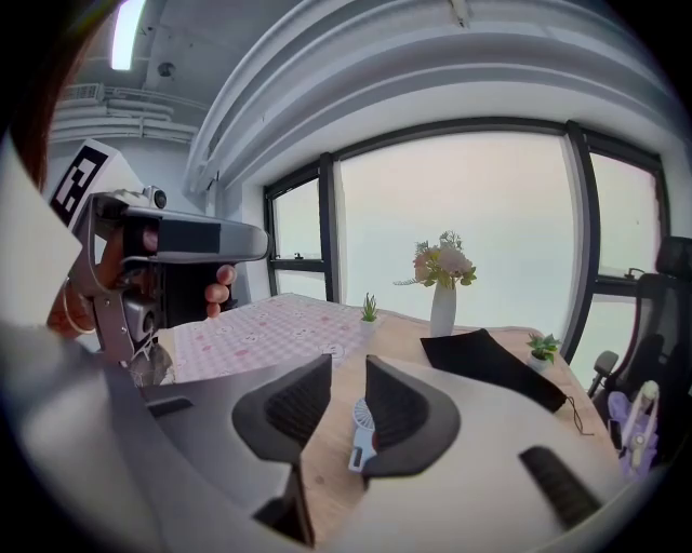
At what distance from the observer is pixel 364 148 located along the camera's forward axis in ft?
3.153

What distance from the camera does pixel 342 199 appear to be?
118.5cm

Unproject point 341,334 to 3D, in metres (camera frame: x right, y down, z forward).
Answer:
(-0.029, 0.204, 0.556)

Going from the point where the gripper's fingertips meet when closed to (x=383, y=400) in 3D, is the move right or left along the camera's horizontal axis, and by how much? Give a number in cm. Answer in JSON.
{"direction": "right", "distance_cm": 2.7}

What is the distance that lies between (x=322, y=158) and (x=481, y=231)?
121.1 cm

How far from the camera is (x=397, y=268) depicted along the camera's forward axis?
41.70 inches

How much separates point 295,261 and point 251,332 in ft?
3.476

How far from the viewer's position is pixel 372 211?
1085 millimetres

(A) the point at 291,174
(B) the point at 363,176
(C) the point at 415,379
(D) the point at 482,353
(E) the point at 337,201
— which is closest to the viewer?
(C) the point at 415,379

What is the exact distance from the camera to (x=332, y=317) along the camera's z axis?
70.3cm

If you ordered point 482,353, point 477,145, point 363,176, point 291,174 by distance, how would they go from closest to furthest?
point 482,353 → point 477,145 → point 363,176 → point 291,174

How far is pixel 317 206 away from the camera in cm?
132.3

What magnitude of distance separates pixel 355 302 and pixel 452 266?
1006 millimetres

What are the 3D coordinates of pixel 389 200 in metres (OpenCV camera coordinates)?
(0.265, -0.500, 1.000)

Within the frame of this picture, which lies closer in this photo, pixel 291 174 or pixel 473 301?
pixel 473 301

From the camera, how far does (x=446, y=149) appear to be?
2.411 ft

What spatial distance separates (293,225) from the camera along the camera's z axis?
5.078 ft

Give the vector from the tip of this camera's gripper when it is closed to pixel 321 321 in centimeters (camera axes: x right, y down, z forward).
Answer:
(-10.8, 13.5, 55.6)

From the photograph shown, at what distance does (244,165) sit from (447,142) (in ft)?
5.979

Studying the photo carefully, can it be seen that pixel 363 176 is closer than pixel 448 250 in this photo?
No

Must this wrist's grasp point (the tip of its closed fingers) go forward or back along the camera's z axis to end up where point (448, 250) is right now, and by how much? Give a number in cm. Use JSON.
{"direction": "forward", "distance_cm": 26.2}

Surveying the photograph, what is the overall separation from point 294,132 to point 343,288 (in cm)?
125.1

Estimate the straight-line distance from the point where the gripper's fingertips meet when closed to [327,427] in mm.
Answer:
249

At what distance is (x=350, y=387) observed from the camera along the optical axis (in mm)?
325

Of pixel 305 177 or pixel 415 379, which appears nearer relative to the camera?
pixel 415 379

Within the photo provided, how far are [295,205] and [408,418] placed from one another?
5.582ft

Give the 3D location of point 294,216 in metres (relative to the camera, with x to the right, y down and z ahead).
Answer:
(-0.539, -0.592, 1.515)
